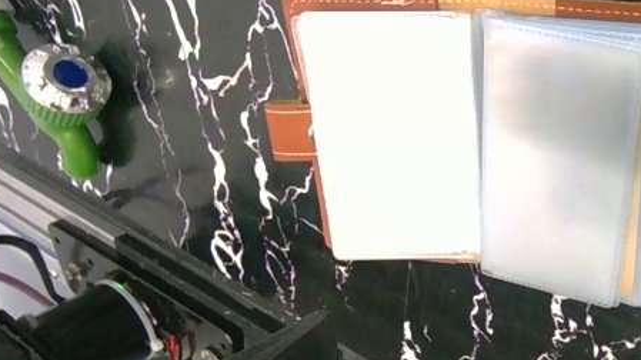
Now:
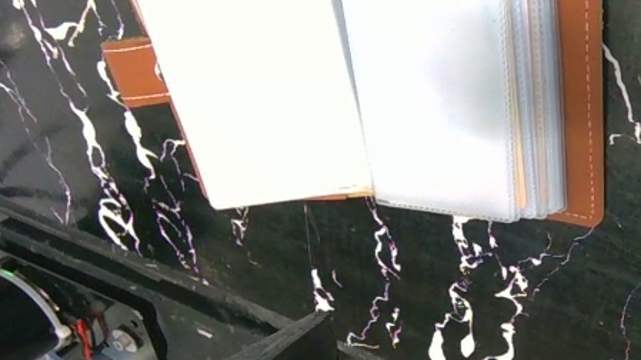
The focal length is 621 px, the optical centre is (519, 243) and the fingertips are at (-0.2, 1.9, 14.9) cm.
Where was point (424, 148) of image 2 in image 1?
[538, 230]
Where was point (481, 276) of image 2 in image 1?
[572, 351]
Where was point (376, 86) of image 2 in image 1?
[501, 169]
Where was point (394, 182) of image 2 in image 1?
[502, 255]
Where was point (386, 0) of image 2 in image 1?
[526, 97]
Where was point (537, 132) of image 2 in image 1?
out of view
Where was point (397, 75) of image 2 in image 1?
[524, 162]
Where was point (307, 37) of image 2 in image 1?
[447, 121]
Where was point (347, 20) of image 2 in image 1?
[486, 110]
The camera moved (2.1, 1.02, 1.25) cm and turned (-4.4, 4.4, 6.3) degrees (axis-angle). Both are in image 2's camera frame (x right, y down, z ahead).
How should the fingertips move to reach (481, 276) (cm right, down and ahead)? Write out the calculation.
Same point in image 1: (572, 351)
Lens distortion: small
With the camera's turn undone = (572, 351) rotated by (4.4, -4.4, -6.3) degrees = (533, 298)
Disparity in x = 533 − 481 = 52 px
Pixels from centre = 533 − 519 = 14 px
Depth = (focal length × move right − pixels from centre × move ahead) / disparity = (621 × 2.1 − 14 × 1.25) / 52 = (1304.1 − 17.5) / 52 = 1286.6 / 52 = 24.7 cm
Right of the camera = (x − centre x) × depth / focal length = (481 − 519) × 24.7 / 621 = -1.5 cm
Down from the camera = (y − centre y) × depth / focal length = (276 − 243) × 24.7 / 621 = 1.3 cm
Offset = (right, down, depth) − fingertips = (-1.5, 1.3, 24.7) − (-0.2, 1.9, 14.9) = (-1.3, -0.6, 9.8) cm
Between the fingers? no
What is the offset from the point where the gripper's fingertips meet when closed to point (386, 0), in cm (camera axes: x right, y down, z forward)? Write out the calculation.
Same point in image 1: (526, 97)
Lens distortion: small
With the camera's turn undone = (526, 97) rotated by (4.4, -4.4, -6.3) degrees = (459, 48)
Disparity in x = 459 − 386 = 73 px
Pixels from centre = 459 − 519 = -60 px
Depth = (focal length × move right − pixels from centre × move ahead) / disparity = (621 × 2.1 − (-60) × 1.25) / 73 = (1304.1 − (-75)) / 73 = 1379.1 / 73 = 18.9 cm
Right of the camera = (x − centre x) × depth / focal length = (386 − 519) × 18.9 / 621 = -4.0 cm
Down from the camera = (y − centre y) × depth / focal length = (0 − 243) × 18.9 / 621 = -7.4 cm
Offset = (right, down, depth) − fingertips = (-4.0, -7.4, 18.9) − (-0.2, 1.9, 14.9) = (-3.8, -9.3, 4.0) cm
Between the fingers? no
